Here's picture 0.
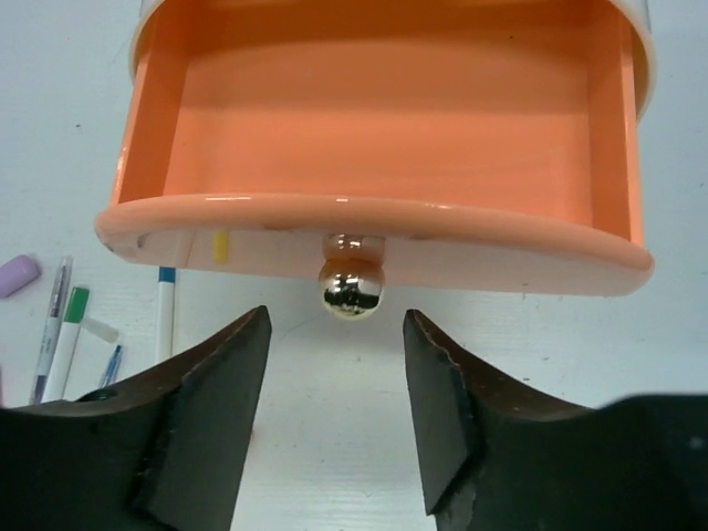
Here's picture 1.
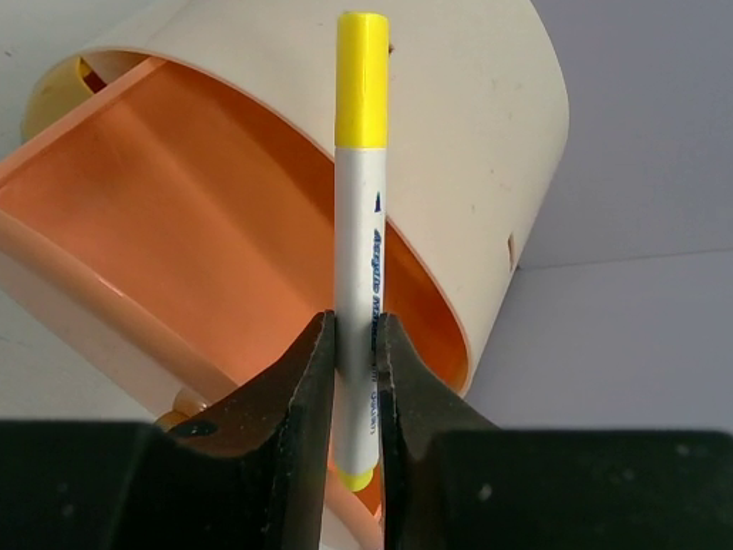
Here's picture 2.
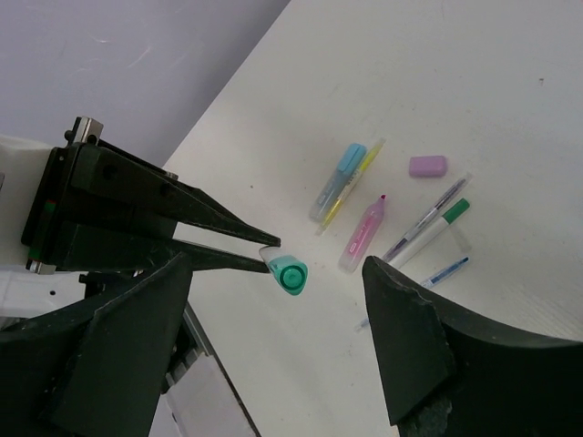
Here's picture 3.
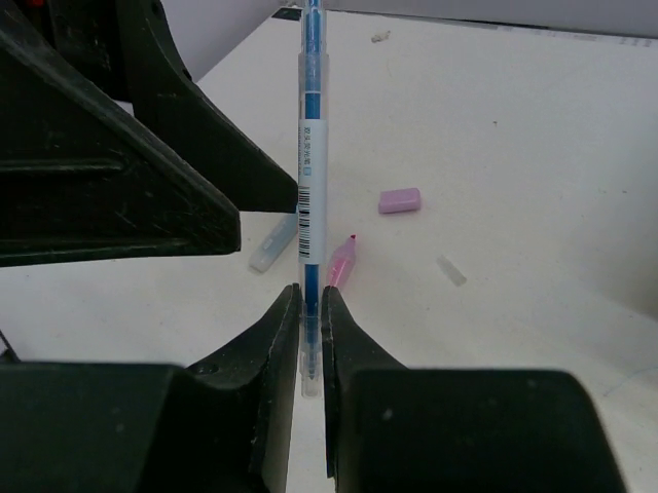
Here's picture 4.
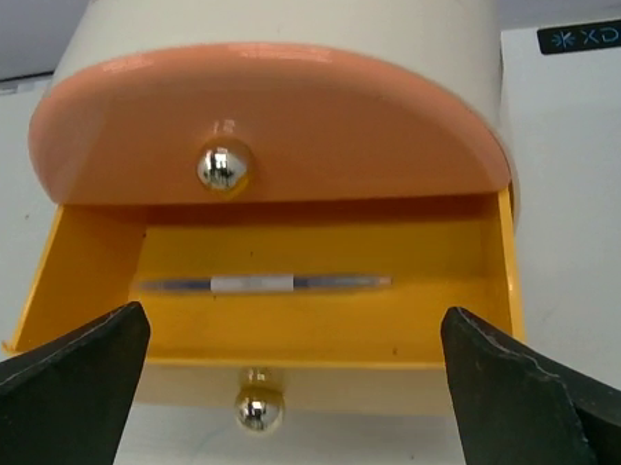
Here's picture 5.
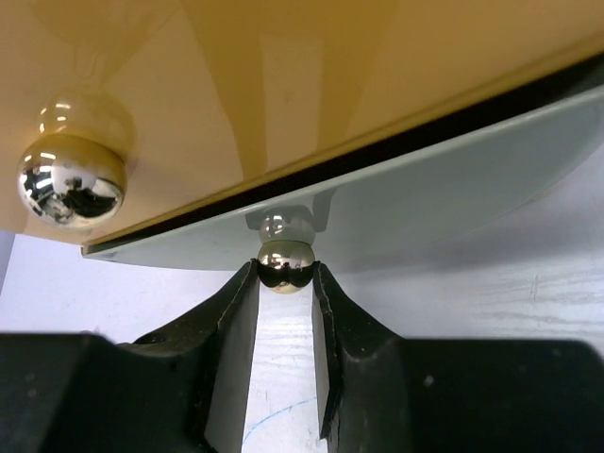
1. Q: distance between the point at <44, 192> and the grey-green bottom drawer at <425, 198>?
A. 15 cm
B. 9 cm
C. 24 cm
B.
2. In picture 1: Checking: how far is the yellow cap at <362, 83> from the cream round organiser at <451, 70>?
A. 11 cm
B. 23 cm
A.
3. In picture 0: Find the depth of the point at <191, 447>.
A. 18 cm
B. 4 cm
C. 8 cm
C.
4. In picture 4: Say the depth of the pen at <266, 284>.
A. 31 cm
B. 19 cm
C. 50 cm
A.
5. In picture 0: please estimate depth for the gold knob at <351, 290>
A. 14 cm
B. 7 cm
A.
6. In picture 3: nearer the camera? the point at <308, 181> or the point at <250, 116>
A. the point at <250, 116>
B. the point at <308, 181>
B.
